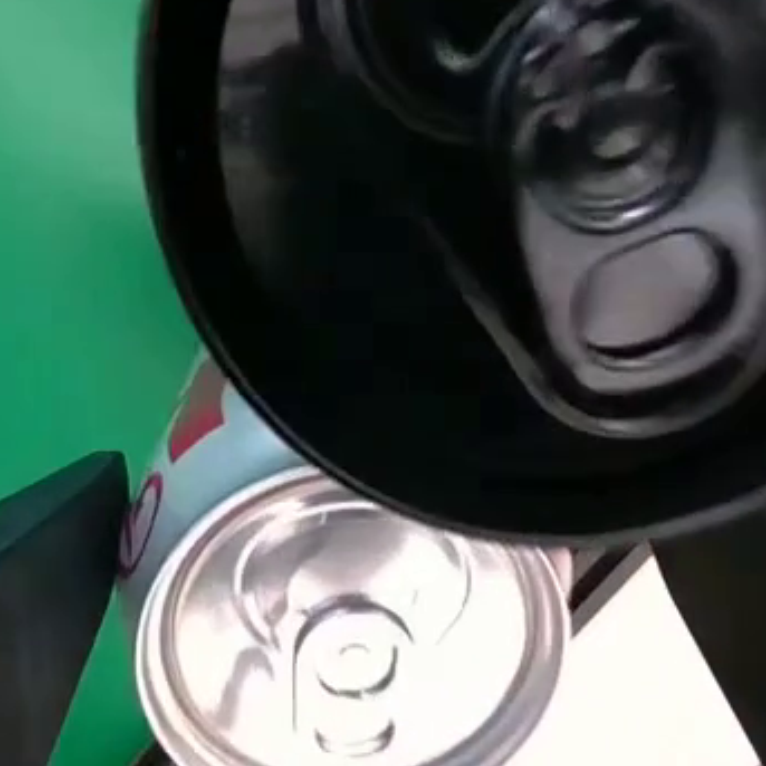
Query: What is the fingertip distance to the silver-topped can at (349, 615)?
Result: About 24 mm
